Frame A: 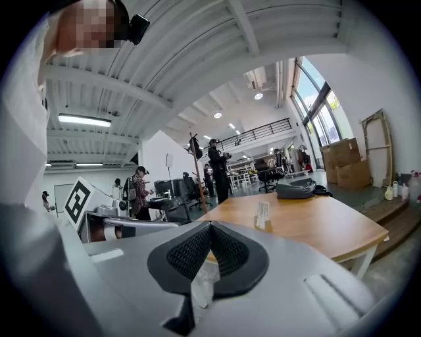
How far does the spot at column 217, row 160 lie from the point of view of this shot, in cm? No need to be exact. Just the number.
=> 217
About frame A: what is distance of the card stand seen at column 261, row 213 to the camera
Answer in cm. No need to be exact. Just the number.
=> 44
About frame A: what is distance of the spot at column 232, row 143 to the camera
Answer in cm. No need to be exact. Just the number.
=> 698
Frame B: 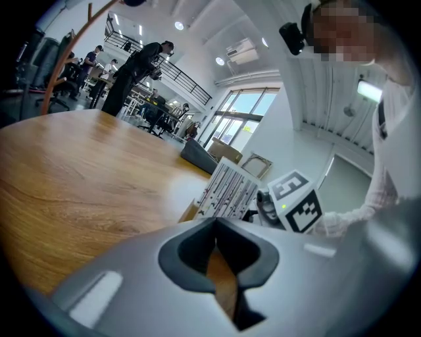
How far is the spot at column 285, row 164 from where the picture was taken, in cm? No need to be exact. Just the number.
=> 216
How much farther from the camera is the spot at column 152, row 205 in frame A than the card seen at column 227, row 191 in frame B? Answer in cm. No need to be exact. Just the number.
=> 155
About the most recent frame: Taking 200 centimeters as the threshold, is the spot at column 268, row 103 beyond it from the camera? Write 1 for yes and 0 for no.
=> 1
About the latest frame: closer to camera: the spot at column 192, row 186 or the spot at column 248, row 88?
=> spot at column 192, row 186
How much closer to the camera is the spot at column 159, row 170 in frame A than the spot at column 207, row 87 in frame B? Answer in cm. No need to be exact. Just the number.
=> 211
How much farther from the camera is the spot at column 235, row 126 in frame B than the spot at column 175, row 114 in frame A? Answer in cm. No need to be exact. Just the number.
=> 218
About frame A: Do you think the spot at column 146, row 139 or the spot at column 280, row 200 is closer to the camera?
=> spot at column 280, row 200
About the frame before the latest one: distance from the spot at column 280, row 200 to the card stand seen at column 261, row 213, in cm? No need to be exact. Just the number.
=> 42
